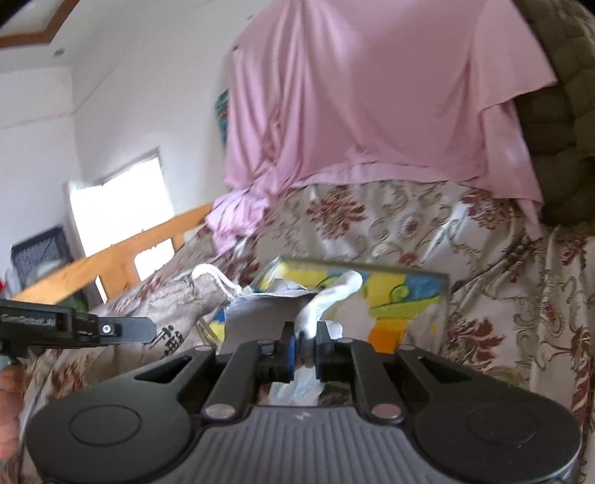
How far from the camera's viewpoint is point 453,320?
388 millimetres

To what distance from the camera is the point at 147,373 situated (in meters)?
0.06

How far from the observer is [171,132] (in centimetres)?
137.7

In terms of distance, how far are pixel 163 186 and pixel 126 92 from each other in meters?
0.74

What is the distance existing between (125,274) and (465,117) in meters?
1.08

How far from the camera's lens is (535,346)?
27.3 cm

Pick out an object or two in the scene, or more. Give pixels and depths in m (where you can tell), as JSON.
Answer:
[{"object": "grey sheet", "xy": [261, 314]}, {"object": "grey tray", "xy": [445, 289], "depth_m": 0.424}]

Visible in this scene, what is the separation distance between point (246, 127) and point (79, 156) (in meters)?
1.84

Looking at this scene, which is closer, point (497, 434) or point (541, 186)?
point (497, 434)

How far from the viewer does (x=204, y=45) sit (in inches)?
44.53

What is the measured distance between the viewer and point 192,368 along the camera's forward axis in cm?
6.9

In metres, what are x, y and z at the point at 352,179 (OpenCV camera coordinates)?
(0.144, -0.165, 0.733)

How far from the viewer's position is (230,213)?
2.812ft

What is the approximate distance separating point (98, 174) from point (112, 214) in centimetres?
34.8

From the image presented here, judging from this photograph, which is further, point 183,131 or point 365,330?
point 183,131

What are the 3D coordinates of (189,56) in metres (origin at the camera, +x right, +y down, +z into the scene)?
(-0.568, -0.981, 1.182)

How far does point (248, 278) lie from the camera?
60.6cm

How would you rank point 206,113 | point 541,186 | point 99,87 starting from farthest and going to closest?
point 99,87
point 206,113
point 541,186
